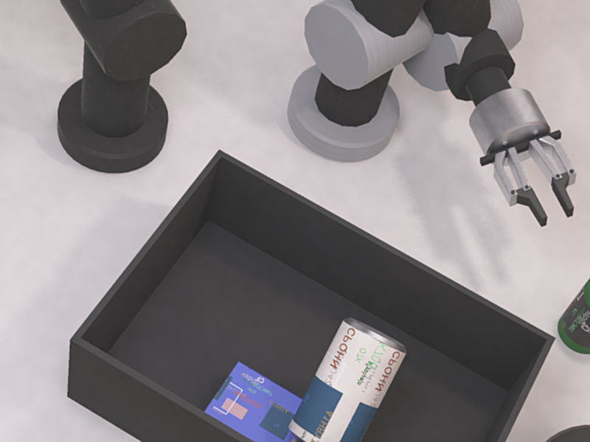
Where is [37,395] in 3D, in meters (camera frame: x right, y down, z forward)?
(-0.248, 0.168, 1.173)

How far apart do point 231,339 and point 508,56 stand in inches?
16.52

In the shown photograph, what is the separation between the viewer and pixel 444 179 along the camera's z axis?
1405mm

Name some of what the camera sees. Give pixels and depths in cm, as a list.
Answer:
- box [254, 406]: 117.2 cm

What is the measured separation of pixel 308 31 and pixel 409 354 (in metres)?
0.358

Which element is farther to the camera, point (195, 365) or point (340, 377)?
point (195, 365)

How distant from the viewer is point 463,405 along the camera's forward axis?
124.5 cm

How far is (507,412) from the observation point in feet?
3.801

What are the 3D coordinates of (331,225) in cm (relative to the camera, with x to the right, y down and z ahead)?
(3.6, 0.5, 120.9)

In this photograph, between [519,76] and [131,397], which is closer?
[131,397]

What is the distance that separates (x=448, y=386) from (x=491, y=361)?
53 mm

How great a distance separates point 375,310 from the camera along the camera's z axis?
1278 millimetres

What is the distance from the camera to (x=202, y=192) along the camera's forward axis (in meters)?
1.223

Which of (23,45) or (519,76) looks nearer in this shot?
(23,45)

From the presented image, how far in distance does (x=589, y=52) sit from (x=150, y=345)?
2.338 feet

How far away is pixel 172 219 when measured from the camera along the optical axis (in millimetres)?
1166

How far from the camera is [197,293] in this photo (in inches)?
49.67

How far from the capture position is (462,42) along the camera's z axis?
4.219ft
